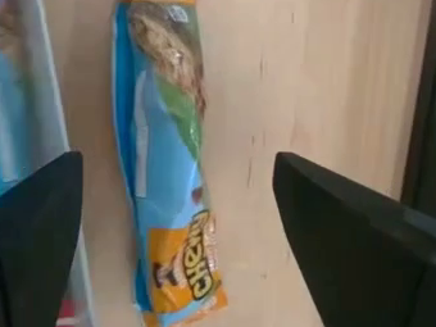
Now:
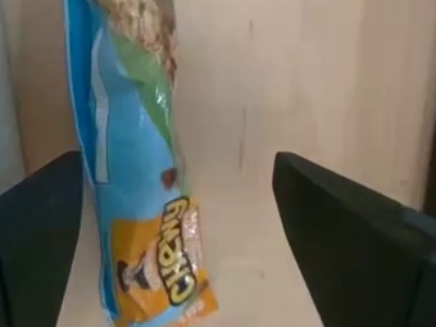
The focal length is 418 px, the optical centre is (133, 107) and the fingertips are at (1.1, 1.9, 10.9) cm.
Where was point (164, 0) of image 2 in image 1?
[197, 50]
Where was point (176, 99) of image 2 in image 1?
[205, 132]
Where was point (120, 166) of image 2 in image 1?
[157, 184]
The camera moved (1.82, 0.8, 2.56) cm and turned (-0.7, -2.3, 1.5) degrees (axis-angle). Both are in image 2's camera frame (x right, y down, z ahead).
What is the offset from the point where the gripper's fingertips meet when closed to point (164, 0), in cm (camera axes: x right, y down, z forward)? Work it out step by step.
Match in image 1: (197, 50)
Lens distortion: small
With the camera's turn undone = (197, 50) rotated by (0.7, 2.3, -1.5) degrees = (213, 42)
Shift in x = 213 - 164 = 49 px
Pixels from centre = 213 - 133 = 80 px
Depth = (focal length × move right - pixels from centre × move ahead) / shift = (418 × 1.82 - 80 × 2.56) / 49 = (760.76 - 204.8) / 49 = 555.96 / 49 = 11.3 cm
Right of the camera = (x - centre x) × depth / focal length = (164 - 133) × 11.3 / 418 = 0.8 cm
Down from the camera = (y - centre y) × depth / focal length = (0 - 107) × 11.3 / 418 = -2.9 cm
From the fingertips = (right, down, depth) - fingertips = (0.8, -2.9, 11.3) - (1.1, 1.9, 10.9) = (-0.3, -4.8, 0.4) cm
Would the fingertips close on that exact spot? no
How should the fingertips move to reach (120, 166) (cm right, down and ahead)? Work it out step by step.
Match in image 1: (157, 184)
Lens distortion: small
With the camera's turn undone = (157, 184) rotated by (0.7, 2.3, -1.5) degrees = (176, 178)
Shift in x = 176 - 120 = 56 px
Pixels from centre = 176 - 133 = 43 px
Depth = (focal length × move right - pixels from centre × move ahead) / shift = (418 × 1.82 - 43 × 2.56) / 56 = (760.76 - 110.08) / 56 = 650.68 / 56 = 11.6 cm
Right of the camera = (x - centre x) × depth / focal length = (120 - 133) × 11.6 / 418 = -0.4 cm
Down from the camera = (y - centre y) × depth / focal length = (166 - 107) × 11.6 / 418 = 1.6 cm
From the fingertips = (right, down, depth) - fingertips = (-0.4, 1.6, 11.6) - (1.1, 1.9, 10.9) = (-1.5, -0.3, 0.7) cm
Would the fingertips close on that exact spot? maybe
